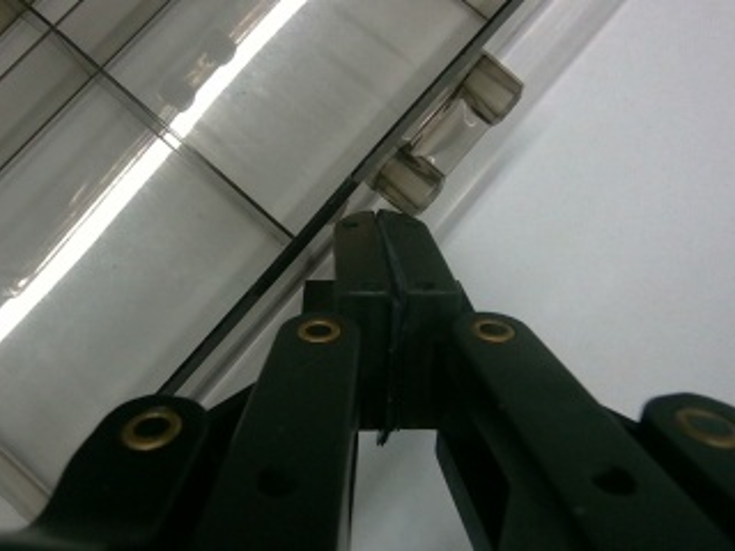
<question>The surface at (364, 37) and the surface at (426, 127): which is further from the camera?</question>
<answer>The surface at (364, 37)</answer>
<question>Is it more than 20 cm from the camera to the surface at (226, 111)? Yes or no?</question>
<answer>No</answer>
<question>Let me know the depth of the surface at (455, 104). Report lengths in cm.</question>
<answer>9.9 cm</answer>
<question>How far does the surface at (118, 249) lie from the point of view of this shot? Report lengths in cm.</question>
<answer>10.8 cm</answer>
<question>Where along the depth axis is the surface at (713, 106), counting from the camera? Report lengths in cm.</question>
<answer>12.1 cm</answer>
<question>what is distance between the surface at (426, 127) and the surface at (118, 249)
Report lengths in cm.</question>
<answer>7.1 cm</answer>
